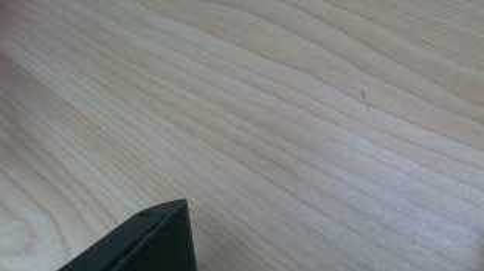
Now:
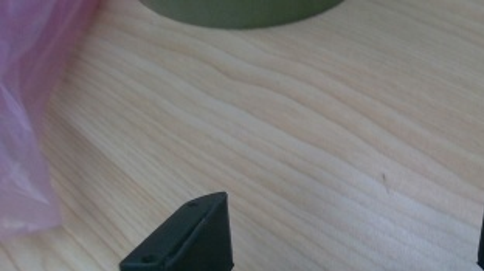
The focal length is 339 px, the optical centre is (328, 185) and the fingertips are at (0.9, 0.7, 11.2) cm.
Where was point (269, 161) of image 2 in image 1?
[231, 83]
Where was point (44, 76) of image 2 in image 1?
out of view
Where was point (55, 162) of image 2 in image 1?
out of view
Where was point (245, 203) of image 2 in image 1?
[203, 128]
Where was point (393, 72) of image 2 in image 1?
out of view
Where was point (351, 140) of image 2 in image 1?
[326, 57]
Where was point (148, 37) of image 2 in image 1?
out of view
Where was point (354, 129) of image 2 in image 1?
[329, 45]
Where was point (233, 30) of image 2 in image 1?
out of view
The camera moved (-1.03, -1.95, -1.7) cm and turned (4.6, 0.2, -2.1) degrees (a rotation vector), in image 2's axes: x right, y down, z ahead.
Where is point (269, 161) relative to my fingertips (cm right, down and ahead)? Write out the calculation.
Match in image 1: (231, 83)
Lens distortion: small
Without the rotation = (231, 83) rotated by (-4.6, -0.2, 2.1) degrees = (235, 109)
Disparity in y = 109 − 161 = -52 px
Pixels from centre = 109 − 185 = -76 px
Depth = (focal length × move down − pixels from centre × move ahead) / disparity = (339 × (-1.95) − (-76) × (-1.7)) / (-52) = (-661.05 − 129.2) / (-52) = -790.25 / (-52) = 15.2 cm
Right of the camera = (x − centre x) × depth / focal length = (269 − 328) × 15.2 / 339 = -2.6 cm
Down from the camera = (y − centre y) × depth / focal length = (161 − 185) × 15.2 / 339 = -1.1 cm
Offset = (right, down, depth) − fingertips = (-2.6, -1.1, 15.2) − (0.9, 0.7, 11.2) = (-3.5, -1.8, 4.0) cm
Between the fingers? no
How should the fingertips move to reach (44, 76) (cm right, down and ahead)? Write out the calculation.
Match in image 1: out of view, so can't triangulate
Depth ≈ 17.3 cm
Right of the camera ≈ -14.7 cm
Down from the camera ≈ -5.7 cm
Offset = (right, down, depth) − fingertips = (-14.7, -5.7, 17.3) − (0.9, 0.7, 11.2) = (-15.6, -6.4, 6.1) cm
Between the fingers? no
